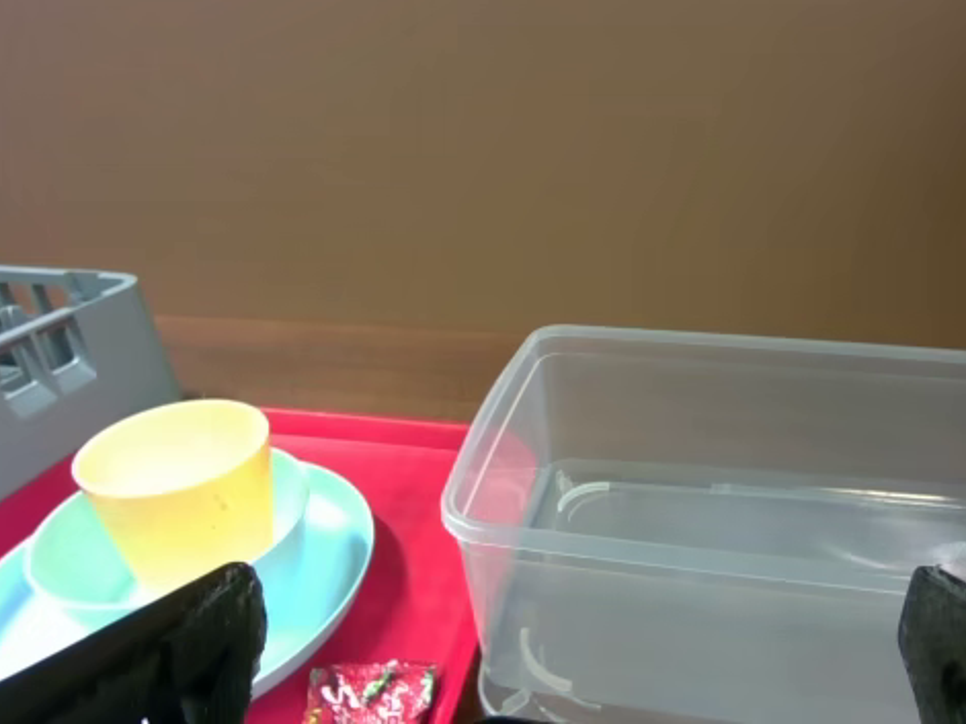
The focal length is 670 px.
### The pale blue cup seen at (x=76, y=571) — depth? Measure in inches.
The camera is 11.8 in from the pale blue cup seen at (x=76, y=571).

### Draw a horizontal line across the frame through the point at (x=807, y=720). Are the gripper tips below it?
No.

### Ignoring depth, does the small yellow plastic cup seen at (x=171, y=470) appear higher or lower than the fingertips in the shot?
The small yellow plastic cup seen at (x=171, y=470) is higher in the shot.

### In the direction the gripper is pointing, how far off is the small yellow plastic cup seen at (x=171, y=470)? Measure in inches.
I'd say 6.5 in.

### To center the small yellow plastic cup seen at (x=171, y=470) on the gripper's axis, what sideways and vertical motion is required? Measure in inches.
In the tool frame, pointing the fingers straight at the small yellow plastic cup seen at (x=171, y=470) calls for a shift of 7.1 in left and 3.7 in down.

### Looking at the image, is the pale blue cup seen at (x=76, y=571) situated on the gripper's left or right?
The answer is left.

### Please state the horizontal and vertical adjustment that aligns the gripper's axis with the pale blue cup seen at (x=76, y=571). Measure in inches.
The alignment correction needed for the pale blue cup seen at (x=76, y=571) in the gripper's frame is 9.1 in left and 5.7 in down.

